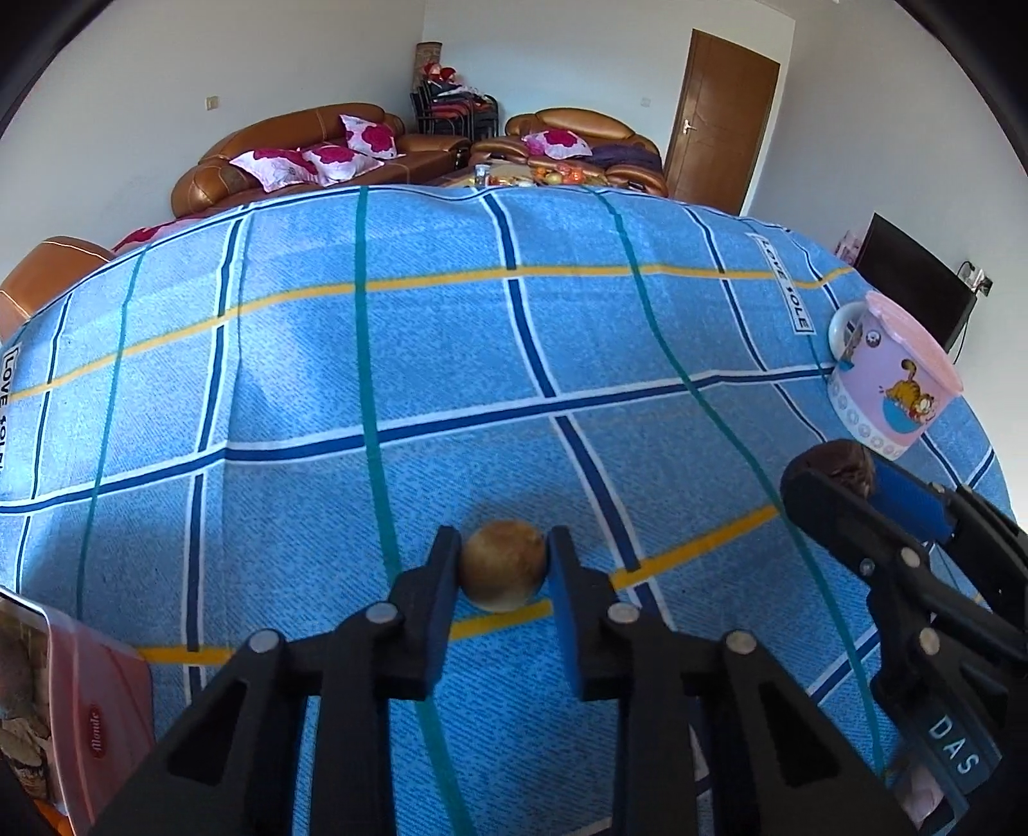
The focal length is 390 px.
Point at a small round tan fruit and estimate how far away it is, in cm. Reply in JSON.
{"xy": [503, 564], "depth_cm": 10.3}
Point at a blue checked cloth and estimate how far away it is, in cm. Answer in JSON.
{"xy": [450, 361], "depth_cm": 17.2}
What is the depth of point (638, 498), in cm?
14.3
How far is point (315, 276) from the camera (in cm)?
16.9
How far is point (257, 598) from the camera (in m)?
0.10
